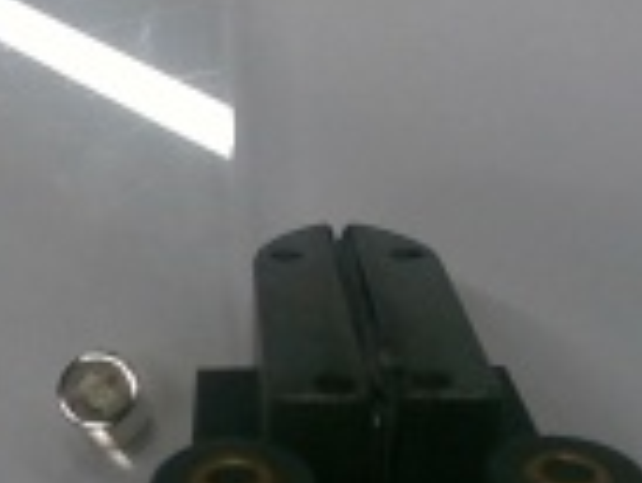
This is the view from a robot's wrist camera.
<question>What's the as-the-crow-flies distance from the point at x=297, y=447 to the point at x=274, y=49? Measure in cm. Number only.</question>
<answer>9.6</answer>
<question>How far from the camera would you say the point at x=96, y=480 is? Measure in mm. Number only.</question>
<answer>135</answer>
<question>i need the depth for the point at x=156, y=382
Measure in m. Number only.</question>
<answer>0.138</answer>
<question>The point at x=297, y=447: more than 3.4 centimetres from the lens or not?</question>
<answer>yes</answer>
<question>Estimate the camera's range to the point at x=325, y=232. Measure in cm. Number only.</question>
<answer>11.5</answer>
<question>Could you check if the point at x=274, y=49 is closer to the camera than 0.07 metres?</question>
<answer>no</answer>
